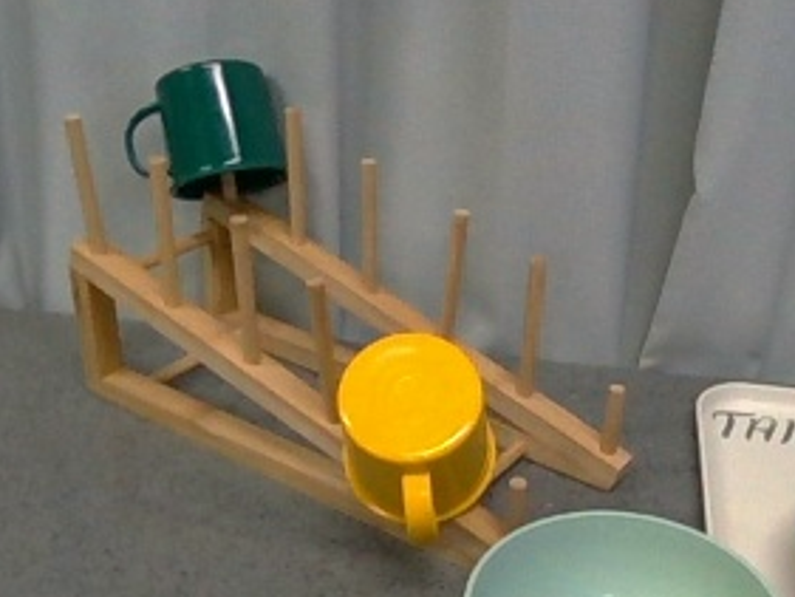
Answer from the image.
Input: If the centre marker had to be moved to sit on the wooden drying rack at 236,244, should the marker go right or left?
Output: Left
Input: Reading the scene right to left like a line of text, which comes first, the yellow mug at 411,391 or the green mug at 216,108?
Output: The yellow mug
Input: If I tell a helper to swap the yellow mug at 411,391 with the green mug at 216,108, in which direction would they carry the green mug at 216,108 across the image, right or left?
Output: Right
